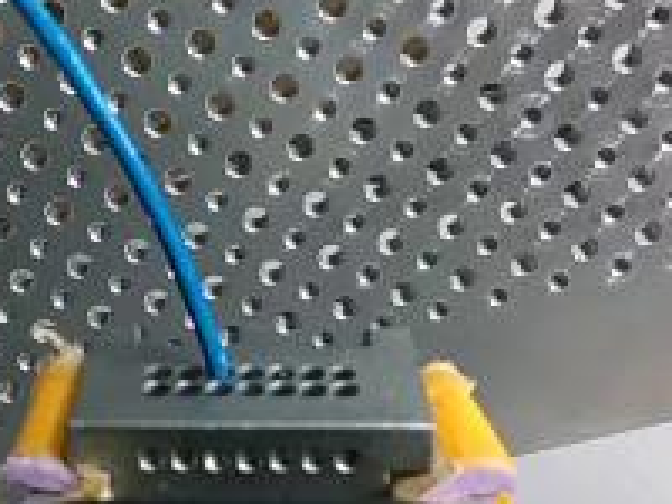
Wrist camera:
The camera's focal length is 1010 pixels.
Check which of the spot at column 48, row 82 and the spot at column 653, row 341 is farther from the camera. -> The spot at column 653, row 341.
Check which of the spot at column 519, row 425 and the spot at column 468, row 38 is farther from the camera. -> The spot at column 519, row 425.
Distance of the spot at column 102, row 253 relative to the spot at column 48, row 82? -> Approx. 2.3 inches.
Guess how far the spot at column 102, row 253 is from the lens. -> Approx. 12.8 inches.
